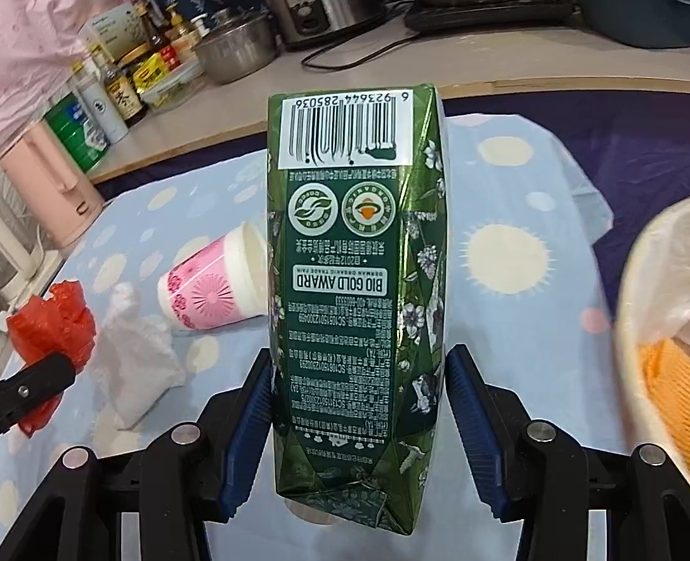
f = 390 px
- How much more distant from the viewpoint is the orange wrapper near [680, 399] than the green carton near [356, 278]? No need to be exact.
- Approximately 14 centimeters.
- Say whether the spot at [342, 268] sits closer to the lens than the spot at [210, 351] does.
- Yes.
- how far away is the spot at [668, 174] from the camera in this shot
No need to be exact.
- Approximately 46 centimeters.
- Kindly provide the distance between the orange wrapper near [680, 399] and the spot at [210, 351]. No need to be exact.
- Approximately 40 centimeters.
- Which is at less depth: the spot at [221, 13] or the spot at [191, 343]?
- The spot at [191, 343].
